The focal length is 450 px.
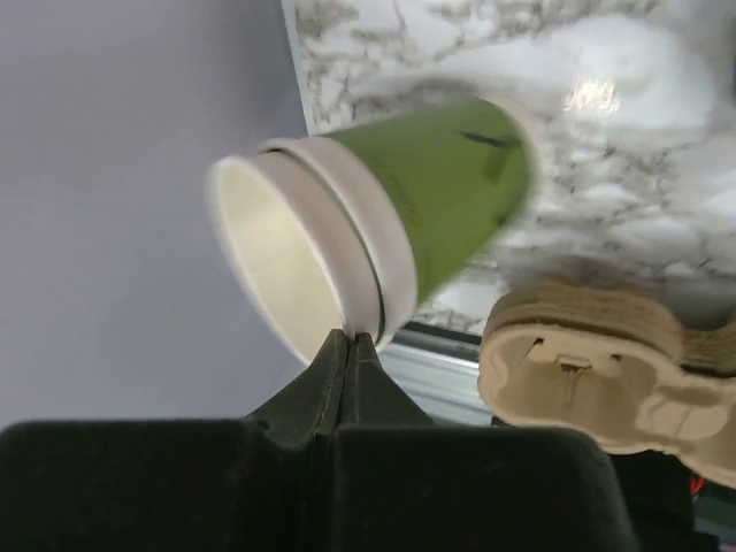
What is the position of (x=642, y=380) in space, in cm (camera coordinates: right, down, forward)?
(14.8, 5.4, 24.4)

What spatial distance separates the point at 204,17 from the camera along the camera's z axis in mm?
240

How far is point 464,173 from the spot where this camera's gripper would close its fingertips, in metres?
0.080

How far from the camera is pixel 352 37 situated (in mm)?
250

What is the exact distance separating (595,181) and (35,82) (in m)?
0.269

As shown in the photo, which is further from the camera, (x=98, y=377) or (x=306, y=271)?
(x=98, y=377)

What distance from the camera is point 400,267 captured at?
5.73 inches

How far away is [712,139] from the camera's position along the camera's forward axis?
0.212 m

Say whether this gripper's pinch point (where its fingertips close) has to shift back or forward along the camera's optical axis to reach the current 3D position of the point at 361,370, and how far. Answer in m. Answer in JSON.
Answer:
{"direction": "back", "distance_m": 0.046}

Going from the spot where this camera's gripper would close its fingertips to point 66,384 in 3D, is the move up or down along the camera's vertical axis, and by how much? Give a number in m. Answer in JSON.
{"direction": "down", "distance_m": 0.032}

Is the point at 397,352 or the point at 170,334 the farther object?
the point at 397,352

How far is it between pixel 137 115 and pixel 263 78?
9.5 centimetres

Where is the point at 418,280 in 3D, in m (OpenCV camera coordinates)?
(0.016, -0.001, 0.154)

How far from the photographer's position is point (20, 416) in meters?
0.202

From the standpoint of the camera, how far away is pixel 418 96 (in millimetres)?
257

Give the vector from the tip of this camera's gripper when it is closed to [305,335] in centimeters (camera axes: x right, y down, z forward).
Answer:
(-1.9, 0.2, 2.8)

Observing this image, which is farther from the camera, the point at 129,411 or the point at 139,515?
the point at 129,411

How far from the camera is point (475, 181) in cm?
18.2

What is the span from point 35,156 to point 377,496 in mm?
220

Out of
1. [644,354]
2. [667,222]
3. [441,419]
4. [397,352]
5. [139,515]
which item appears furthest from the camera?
[441,419]

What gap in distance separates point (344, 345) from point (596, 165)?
7.50 inches

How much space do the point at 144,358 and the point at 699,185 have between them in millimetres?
314

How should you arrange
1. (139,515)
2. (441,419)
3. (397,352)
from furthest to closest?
1. (441,419)
2. (397,352)
3. (139,515)

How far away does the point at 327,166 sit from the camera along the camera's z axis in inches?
5.47

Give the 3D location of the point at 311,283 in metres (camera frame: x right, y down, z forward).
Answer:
(-0.024, 0.001, 0.182)

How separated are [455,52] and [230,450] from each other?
9.69 inches

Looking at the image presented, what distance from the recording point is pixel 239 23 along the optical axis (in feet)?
0.852
